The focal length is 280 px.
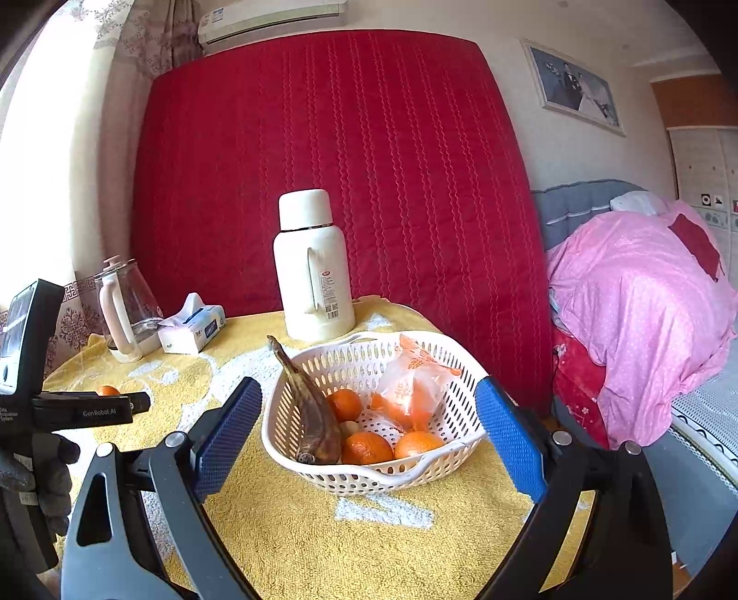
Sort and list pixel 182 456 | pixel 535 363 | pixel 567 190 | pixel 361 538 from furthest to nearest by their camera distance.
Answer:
pixel 567 190
pixel 535 363
pixel 361 538
pixel 182 456

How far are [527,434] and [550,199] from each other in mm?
1562

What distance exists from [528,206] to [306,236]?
1.02 metres

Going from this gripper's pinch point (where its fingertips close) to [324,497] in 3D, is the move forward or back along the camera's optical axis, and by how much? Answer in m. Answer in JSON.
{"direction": "forward", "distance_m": 0.049}

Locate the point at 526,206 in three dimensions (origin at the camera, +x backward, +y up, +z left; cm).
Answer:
(-100.3, 40.1, -67.0)

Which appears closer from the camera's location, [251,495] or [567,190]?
[251,495]

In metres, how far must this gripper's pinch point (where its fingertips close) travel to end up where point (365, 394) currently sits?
0.17

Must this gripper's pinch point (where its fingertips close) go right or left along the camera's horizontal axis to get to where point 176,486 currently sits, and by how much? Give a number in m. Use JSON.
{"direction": "left", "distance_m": 0.050}

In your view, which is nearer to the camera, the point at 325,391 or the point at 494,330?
the point at 325,391

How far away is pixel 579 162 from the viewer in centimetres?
130.7

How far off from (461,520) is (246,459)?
19.0 centimetres

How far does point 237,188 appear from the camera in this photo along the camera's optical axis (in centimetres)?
92.8

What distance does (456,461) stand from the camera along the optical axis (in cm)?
16.2

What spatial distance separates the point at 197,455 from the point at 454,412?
0.21m

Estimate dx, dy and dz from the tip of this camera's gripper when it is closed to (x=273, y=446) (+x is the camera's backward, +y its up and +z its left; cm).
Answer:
(-2.4, -5.3, 5.8)

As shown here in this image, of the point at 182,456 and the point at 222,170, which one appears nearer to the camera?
the point at 182,456

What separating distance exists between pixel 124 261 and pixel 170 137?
0.58m

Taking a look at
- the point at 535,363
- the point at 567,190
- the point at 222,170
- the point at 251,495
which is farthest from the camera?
the point at 567,190

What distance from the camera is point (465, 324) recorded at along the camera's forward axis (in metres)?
0.98

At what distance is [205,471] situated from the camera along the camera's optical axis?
64 millimetres

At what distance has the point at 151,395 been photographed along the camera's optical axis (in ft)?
1.00

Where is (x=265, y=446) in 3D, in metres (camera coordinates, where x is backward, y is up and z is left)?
(-0.151, -0.088, 0.061)

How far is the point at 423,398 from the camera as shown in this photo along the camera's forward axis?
23.1 cm

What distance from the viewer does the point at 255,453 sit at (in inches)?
8.85

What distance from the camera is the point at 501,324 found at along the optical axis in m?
0.99

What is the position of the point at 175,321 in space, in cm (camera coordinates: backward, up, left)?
(-45.0, -3.6, 35.9)

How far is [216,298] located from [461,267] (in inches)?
35.95
